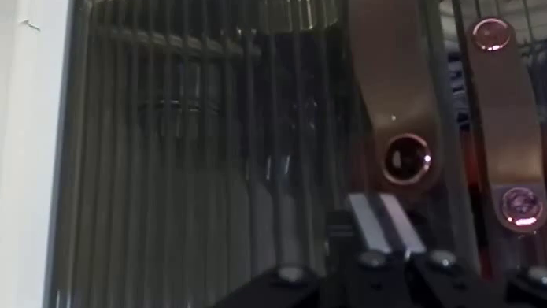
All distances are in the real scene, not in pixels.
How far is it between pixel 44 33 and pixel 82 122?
0.192ft

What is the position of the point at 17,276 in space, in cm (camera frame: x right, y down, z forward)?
(-12.3, 5.9, 27.5)

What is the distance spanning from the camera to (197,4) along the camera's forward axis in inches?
12.36

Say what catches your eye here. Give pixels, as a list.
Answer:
- ajar door [201,161]

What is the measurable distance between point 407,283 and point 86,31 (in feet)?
0.866

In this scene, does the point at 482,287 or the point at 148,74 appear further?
the point at 148,74

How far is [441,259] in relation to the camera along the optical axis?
0.427ft

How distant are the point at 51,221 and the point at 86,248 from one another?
0.071 ft

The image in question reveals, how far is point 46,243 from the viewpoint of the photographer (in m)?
0.279

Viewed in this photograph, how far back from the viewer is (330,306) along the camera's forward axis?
0.396 feet

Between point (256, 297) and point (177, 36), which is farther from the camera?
point (177, 36)

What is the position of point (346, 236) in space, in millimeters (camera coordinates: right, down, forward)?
(19, 22, 154)

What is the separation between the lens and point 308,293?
114mm

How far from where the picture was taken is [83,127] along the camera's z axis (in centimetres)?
30.8

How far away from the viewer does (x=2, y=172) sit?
0.969 feet

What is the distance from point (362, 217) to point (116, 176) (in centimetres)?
17.5

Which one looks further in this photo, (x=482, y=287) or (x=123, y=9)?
(x=123, y=9)

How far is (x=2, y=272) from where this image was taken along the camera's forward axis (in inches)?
10.89
